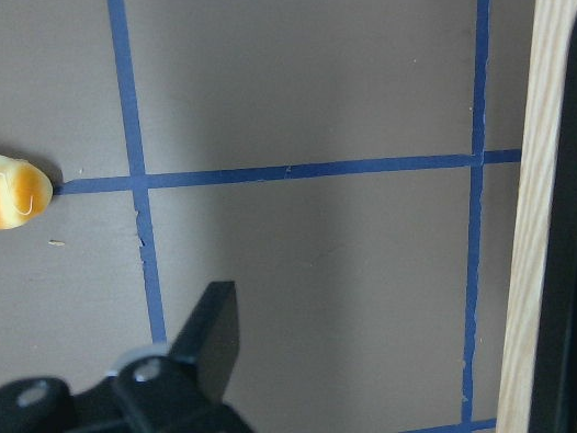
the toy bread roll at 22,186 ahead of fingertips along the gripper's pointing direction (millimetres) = 148
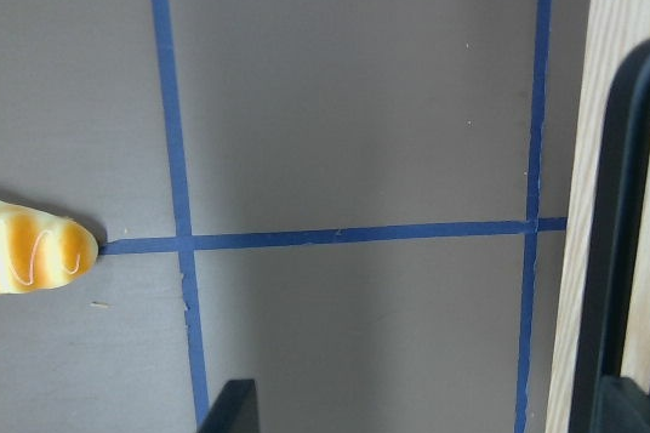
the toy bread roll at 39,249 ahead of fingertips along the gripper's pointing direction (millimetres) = 170
